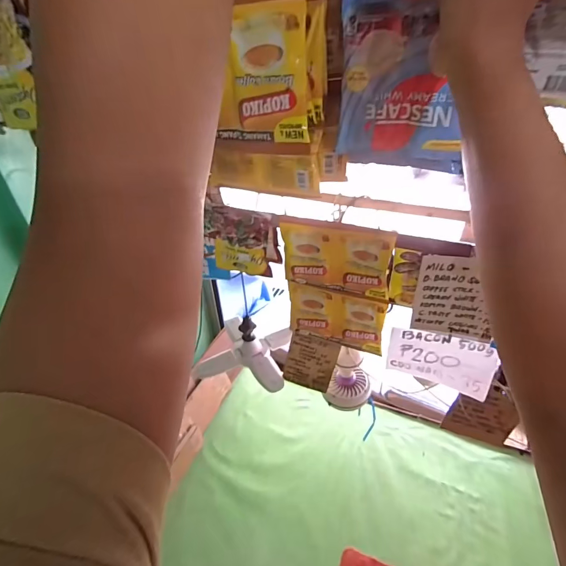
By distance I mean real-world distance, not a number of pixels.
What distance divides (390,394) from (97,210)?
138.0 cm

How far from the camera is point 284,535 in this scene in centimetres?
98.9

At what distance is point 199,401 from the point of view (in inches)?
47.46

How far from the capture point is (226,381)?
134.0 cm

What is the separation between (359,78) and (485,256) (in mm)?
213

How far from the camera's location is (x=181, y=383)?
0.157 metres

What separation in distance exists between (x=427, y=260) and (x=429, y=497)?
891mm

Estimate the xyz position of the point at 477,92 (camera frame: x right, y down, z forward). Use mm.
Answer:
(129, -126, 233)

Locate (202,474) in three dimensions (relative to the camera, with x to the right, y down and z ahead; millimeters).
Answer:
(-255, 605, 1110)

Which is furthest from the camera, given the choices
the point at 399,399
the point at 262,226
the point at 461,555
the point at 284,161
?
the point at 399,399

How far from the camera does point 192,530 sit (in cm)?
96.5

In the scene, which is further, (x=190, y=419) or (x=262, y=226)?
(x=190, y=419)

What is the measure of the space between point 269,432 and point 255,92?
1159 millimetres

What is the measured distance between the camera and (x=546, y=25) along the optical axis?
29.7cm

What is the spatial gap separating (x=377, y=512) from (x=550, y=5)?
1.137 metres

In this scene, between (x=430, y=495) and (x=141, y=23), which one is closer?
(x=141, y=23)

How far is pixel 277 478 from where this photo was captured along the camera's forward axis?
112.5cm

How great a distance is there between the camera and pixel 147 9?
12.8 centimetres

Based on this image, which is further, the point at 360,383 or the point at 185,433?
the point at 185,433

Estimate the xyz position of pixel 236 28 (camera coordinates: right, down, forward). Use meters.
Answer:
(-0.038, -0.206, 0.285)

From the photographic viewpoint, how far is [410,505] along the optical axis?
3.259 feet

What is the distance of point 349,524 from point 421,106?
1.077 metres

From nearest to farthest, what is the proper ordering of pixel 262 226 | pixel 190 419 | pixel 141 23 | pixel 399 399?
pixel 141 23
pixel 262 226
pixel 190 419
pixel 399 399
